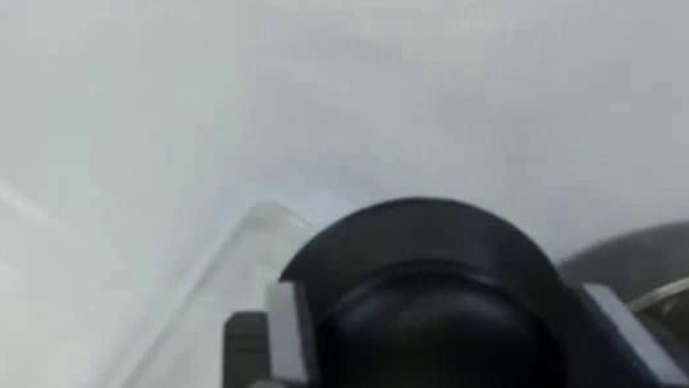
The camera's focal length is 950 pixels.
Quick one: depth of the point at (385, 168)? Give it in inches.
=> 16.7
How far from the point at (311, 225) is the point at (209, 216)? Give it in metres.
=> 0.046
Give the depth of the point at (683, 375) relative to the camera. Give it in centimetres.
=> 14.0
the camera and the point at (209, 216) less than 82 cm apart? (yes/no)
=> yes
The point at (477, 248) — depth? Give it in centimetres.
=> 17.9
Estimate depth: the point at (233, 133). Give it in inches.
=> 16.6
